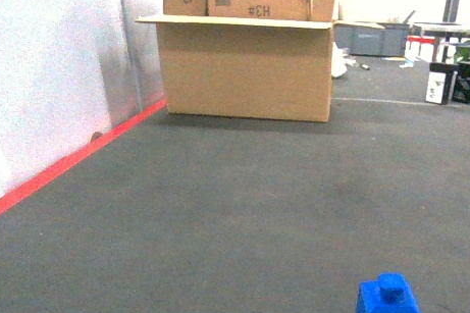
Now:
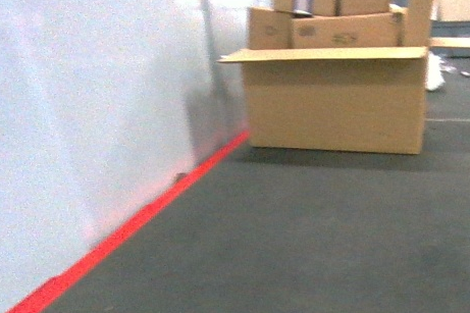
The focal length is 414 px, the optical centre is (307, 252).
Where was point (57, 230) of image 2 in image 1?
out of view
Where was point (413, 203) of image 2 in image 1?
[324, 155]
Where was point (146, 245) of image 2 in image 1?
[70, 187]
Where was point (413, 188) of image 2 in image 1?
[324, 145]
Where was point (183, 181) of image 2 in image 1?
[99, 139]
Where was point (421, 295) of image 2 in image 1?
[335, 214]
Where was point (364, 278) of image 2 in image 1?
[286, 205]
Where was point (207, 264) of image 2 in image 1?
[138, 199]
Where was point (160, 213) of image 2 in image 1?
[81, 164]
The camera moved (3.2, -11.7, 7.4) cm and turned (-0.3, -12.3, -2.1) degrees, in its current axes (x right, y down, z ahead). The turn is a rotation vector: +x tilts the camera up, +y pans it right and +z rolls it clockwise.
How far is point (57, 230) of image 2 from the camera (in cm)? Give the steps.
Match in image 1: out of view, so can't triangulate
Estimated depth ≈ 64.3 cm
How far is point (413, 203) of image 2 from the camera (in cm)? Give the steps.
Match in image 1: (324, 155)
Lens distortion: small
Without the rotation = (324, 155) rotated by (0.3, 12.3, 2.1) degrees = (419, 152)
Disparity in y = 152 - 203 = -51 px
Pixels from centre = 152 - 252 = -100 px
Depth = (focal length × move down - pixels from centre × move ahead) / disparity = (414 × (-11.7) - (-100) × 7.4) / (-51) = (-4843.8 - (-740)) / (-51) = -4103.8 / (-51) = 80.5 cm
